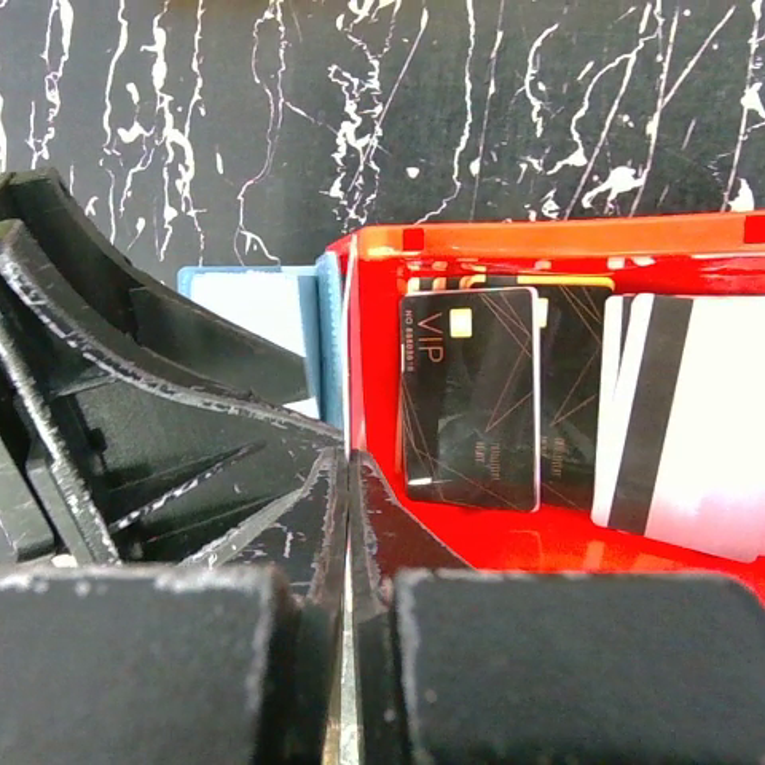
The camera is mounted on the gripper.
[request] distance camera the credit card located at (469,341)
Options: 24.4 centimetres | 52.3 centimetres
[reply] 24.4 centimetres
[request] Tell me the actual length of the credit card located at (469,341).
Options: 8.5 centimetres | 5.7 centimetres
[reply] 8.5 centimetres
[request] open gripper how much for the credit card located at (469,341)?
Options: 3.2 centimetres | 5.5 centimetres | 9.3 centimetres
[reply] 5.5 centimetres
